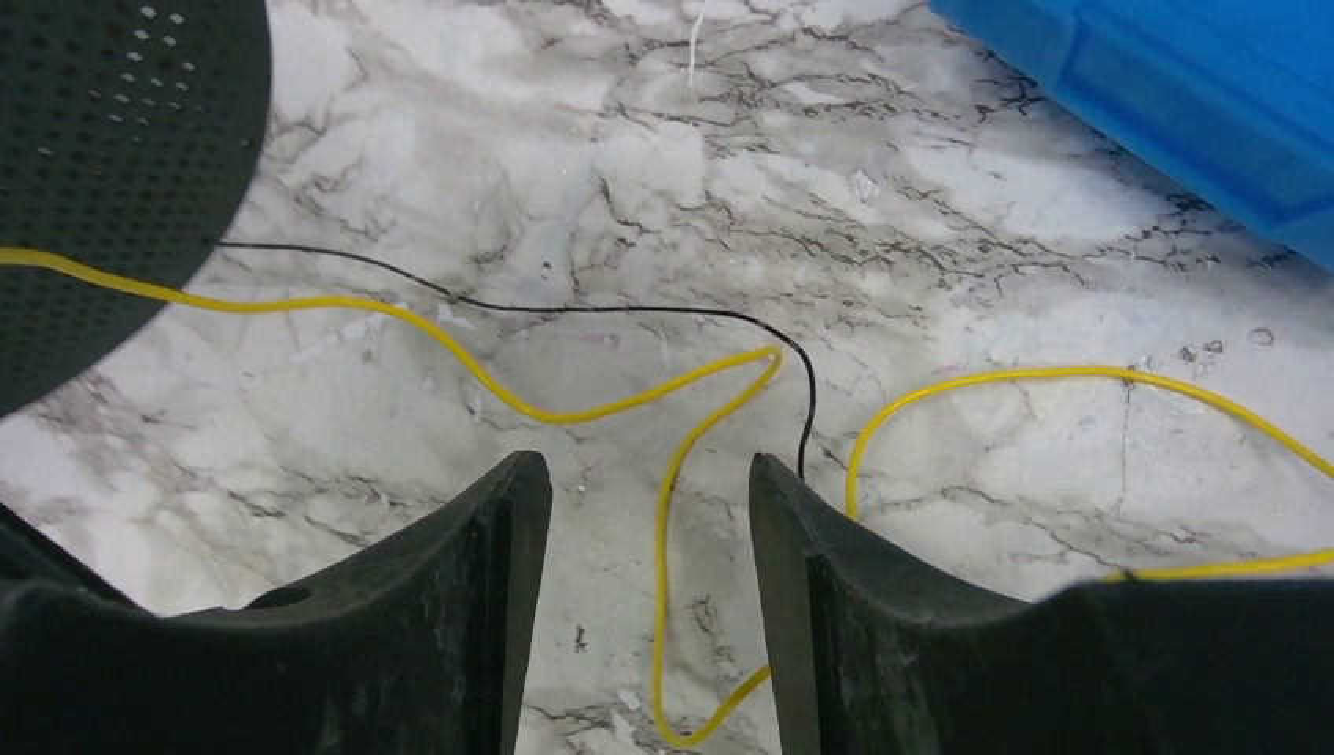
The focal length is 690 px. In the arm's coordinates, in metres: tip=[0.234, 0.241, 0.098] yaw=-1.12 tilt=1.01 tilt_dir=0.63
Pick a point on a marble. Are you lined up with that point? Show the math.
Marble: pixel (790, 161)
Going straight down, the gripper lands at: (724, 464)
Error right in the image ≈ 0.026 m
Error up in the image ≈ 0.102 m
Image right, in the arm's axes = (cos(yaw), sin(yaw)) = (cos(-1.12), sin(-1.12)) = (0.436, -0.900)
Image up, in the arm's axes = (-sin(yaw), cos(yaw)) = (0.900, 0.436)
Move = error right * image right + error up * image up = 0.026 * (0.436, -0.900) + 0.102 * (0.900, 0.436) = (0.103, 0.021) m
Goal = tip + move = (0.234, 0.241) + (0.103, 0.021) = (0.337, 0.262) m
Length of the move = sqrt(0.103^2 + 0.021^2) = 0.105 m
Lined up (within 0.02 m)? 0.105 >= 0.02, so no
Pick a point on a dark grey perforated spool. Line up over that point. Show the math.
Dark grey perforated spool: pixel (131, 77)
Going straight down, the gripper lands at: (724, 464)
Error right in the image ≈ -0.079 m
Error up in the image ≈ 0.071 m
Image right, in the arm's axes = (cos(yaw), sin(yaw)) = (cos(-1.12), sin(-1.12)) = (0.436, -0.900)
Image up, in the arm's axes = (-sin(yaw), cos(yaw)) = (0.900, 0.436)
Move = error right * image right + error up * image up = -0.079 * (0.436, -0.900) + 0.071 * (0.900, 0.436) = (0.029, 0.102) m
Goal = tip + move = (0.234, 0.241) + (0.029, 0.102) = (0.263, 0.343) m
Length of the move = sqrt(0.029^2 + 0.102^2) = 0.106 m
Lined up already (within 0.02 m)? 0.106 >= 0.02, so no
